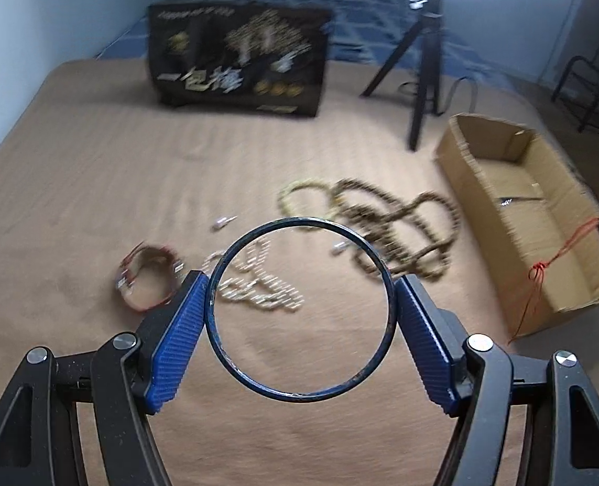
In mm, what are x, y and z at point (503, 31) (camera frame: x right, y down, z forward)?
(1229, -1192, 1314)

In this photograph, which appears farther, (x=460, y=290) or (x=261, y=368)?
(x=460, y=290)

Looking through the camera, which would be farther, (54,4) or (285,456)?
(54,4)

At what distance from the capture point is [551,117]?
1.28m

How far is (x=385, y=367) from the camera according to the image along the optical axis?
0.754 ft

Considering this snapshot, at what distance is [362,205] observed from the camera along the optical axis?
1.011 ft

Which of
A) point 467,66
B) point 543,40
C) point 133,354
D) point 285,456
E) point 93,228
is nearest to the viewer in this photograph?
point 133,354

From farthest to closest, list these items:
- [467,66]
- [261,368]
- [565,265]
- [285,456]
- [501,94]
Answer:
[467,66] > [501,94] > [565,265] > [261,368] > [285,456]

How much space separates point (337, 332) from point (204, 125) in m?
0.29

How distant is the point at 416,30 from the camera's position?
1.061ft

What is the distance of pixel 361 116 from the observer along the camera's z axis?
416mm

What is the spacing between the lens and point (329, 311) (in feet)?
0.83

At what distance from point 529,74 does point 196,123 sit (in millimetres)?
2222

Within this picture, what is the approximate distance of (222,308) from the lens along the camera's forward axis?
24.6 centimetres

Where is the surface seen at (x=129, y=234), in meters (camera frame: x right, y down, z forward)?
(-0.157, -0.004, 0.270)

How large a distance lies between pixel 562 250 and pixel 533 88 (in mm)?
1919

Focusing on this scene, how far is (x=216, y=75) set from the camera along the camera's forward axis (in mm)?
353

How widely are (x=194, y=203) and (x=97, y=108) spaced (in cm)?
25.5

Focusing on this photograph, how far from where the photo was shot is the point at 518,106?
0.53 metres

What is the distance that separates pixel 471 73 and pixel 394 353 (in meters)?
0.70

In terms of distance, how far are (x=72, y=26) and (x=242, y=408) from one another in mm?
697

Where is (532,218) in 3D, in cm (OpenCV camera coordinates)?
(29.0, -1.9, 32.8)

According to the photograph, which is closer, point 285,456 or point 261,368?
point 285,456
